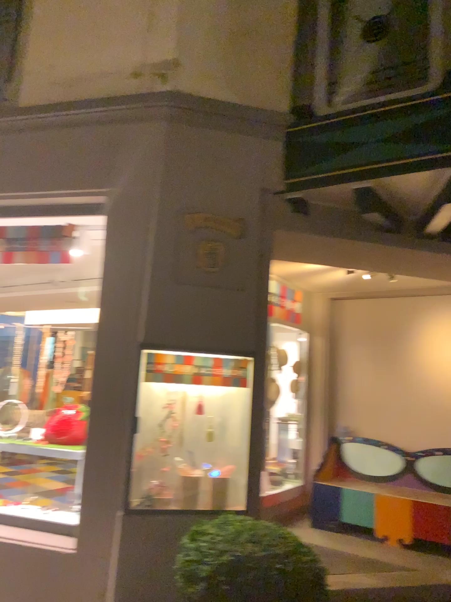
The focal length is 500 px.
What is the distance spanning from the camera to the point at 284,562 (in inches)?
94.4

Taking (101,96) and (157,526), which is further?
(101,96)

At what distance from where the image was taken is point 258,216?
3.45 m

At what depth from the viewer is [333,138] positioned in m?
3.28

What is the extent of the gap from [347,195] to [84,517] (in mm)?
2664

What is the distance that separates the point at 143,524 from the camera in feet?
9.32

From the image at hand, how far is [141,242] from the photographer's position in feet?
10.6

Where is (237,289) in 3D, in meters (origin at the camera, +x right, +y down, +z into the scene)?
(0.08, -0.03, 3.25)

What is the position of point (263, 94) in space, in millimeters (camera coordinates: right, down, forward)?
(272, -1413, 3527)

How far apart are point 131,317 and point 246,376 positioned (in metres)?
0.81

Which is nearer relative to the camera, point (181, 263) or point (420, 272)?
point (181, 263)

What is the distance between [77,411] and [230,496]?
4.96ft

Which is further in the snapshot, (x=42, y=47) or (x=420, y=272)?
(x=420, y=272)

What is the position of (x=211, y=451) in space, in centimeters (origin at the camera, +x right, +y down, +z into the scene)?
(-8, 99, 316)

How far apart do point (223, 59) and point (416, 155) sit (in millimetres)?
1497

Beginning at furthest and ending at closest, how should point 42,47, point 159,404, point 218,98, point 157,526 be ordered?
point 42,47
point 218,98
point 159,404
point 157,526

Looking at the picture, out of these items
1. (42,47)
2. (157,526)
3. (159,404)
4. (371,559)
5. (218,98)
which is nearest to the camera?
(157,526)

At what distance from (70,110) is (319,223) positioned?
6.34 feet

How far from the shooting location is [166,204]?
3234 millimetres

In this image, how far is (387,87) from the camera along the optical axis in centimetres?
323

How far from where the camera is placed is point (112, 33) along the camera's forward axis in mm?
3537

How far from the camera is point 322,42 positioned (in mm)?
3584

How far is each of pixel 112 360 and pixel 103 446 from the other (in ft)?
1.75
